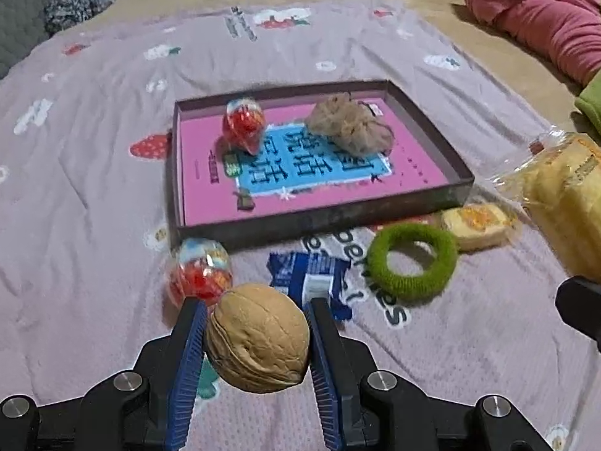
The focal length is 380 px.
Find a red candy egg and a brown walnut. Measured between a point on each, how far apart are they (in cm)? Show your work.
Red candy egg: pixel (244, 123), depth ≈ 41.0 cm
Brown walnut: pixel (257, 338), depth ≈ 9.9 cm
Difference across the image ≈ 12.9 cm
Depth difference = 41.0 − 9.9 = 31.1 cm
Distance = √(difference across the image² + depth difference²) = √(12.9² + 31.1²) = 33.7 cm
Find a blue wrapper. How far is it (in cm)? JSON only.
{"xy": [309, 275], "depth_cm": 29.2}
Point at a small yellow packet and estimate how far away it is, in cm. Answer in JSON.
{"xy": [479, 222], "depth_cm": 31.4}
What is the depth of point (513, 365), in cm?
22.4
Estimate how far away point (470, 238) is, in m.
0.305
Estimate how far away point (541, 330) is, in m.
0.242
